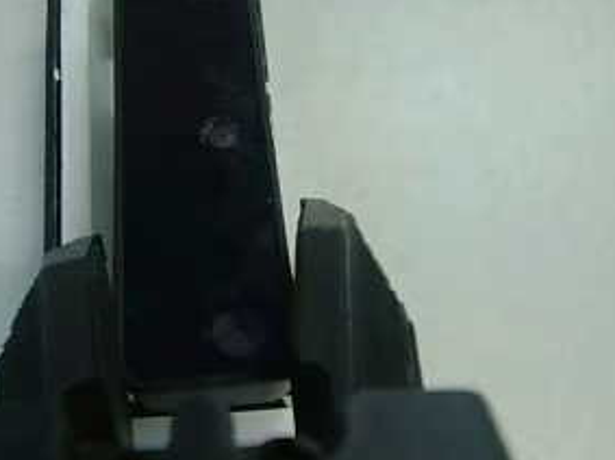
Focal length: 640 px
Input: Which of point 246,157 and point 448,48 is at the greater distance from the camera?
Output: point 448,48
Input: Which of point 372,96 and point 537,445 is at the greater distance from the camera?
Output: point 372,96
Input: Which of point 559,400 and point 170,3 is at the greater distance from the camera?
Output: point 559,400
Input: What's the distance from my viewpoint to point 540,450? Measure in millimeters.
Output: 147
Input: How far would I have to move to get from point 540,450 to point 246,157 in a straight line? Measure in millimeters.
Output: 92
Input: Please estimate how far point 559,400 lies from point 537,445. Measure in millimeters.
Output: 12
